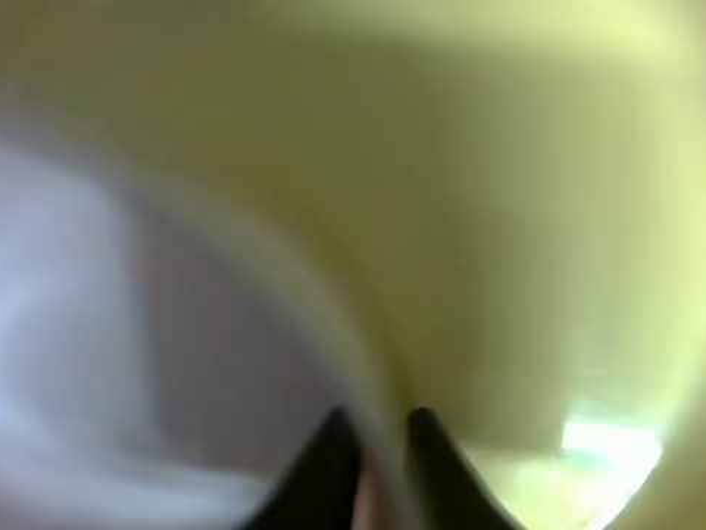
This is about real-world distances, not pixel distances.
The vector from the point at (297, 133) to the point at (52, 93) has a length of 0.06m.
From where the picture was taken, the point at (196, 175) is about 0.11m away.
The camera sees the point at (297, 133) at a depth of 0.10m.
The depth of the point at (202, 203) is 0.11m.
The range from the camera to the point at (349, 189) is 0.10m.
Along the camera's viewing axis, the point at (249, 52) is 0.10m out.
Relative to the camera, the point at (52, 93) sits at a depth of 0.11m.
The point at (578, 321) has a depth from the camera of 0.10m.
